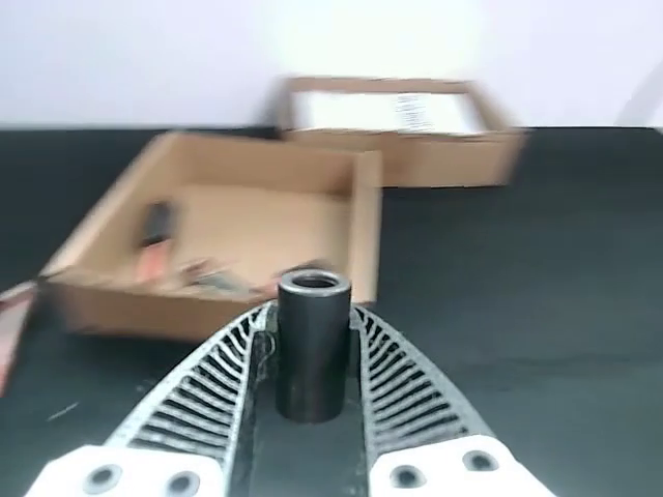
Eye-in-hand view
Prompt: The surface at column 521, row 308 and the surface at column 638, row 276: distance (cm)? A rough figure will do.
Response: 10

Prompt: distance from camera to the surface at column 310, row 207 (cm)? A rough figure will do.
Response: 35

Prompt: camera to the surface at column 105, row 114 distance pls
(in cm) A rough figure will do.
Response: 43

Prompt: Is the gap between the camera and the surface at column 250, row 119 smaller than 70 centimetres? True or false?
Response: True.

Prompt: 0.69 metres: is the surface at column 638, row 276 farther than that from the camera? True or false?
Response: False.

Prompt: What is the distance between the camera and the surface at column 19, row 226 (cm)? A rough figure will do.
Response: 32

